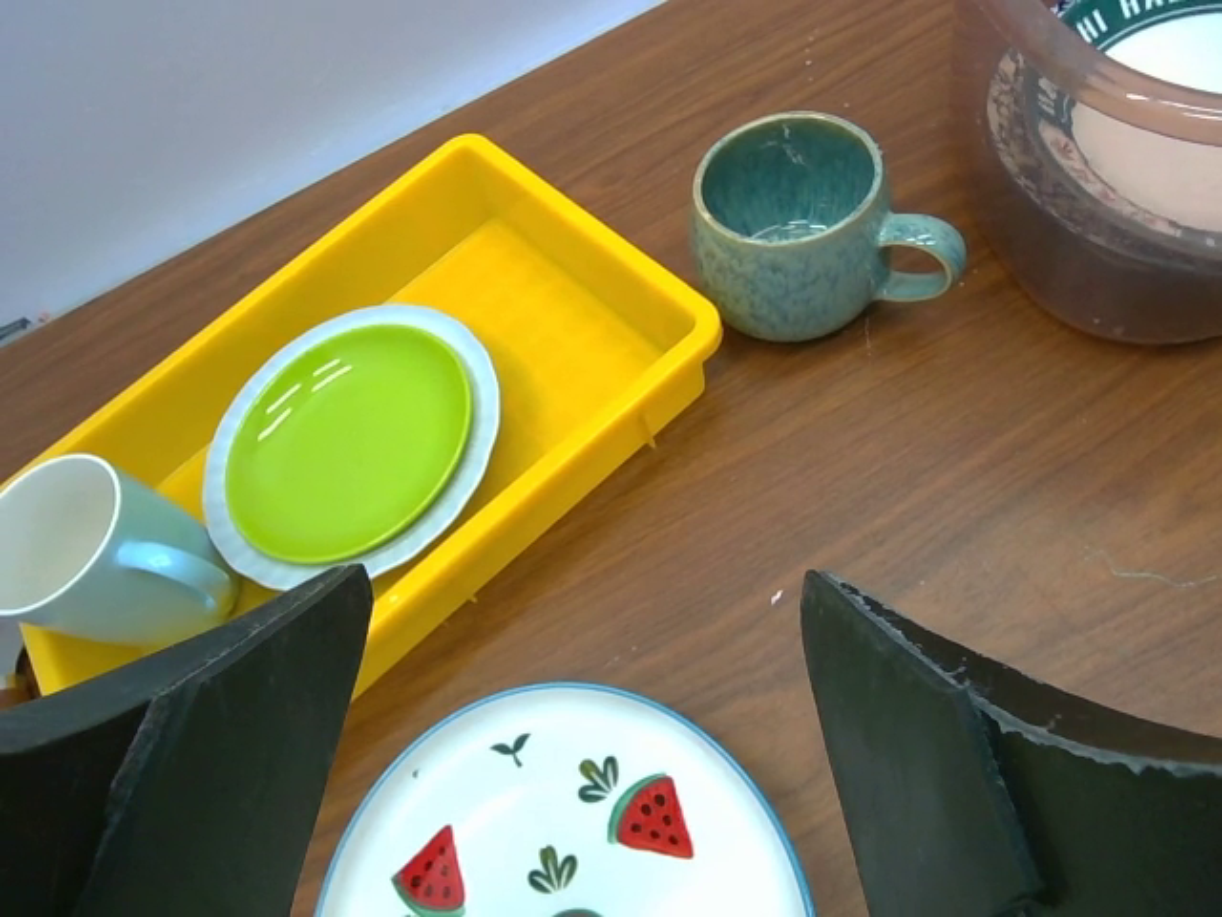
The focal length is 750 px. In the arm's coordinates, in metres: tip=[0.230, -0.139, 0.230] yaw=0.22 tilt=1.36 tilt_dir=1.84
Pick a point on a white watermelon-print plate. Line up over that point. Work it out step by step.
White watermelon-print plate: pixel (558, 801)
Spot straight below the gripper: (714, 742)
Gap right in the image ≈ -0.069 m
Gap up in the image ≈ -0.020 m
Image right, in the arm's axes = (cos(yaw), sin(yaw)) = (cos(0.22), sin(0.22)) = (0.976, 0.218)
Image up, in the arm's axes = (-sin(yaw), cos(yaw)) = (-0.218, 0.976)
Move = gap right * image right + gap up * image up = -0.069 * (0.976, 0.218) + (-0.020) * (-0.218, 0.976) = (-0.063, -0.035) m
Target = tip + move = (0.230, -0.139) + (-0.063, -0.035) = (0.167, -0.174) m
Distance to move = sqrt((-0.063)^2 + (-0.035)^2) = 0.072 m
Lined up already (within 0.02 m)? 0.072 >= 0.02, so no
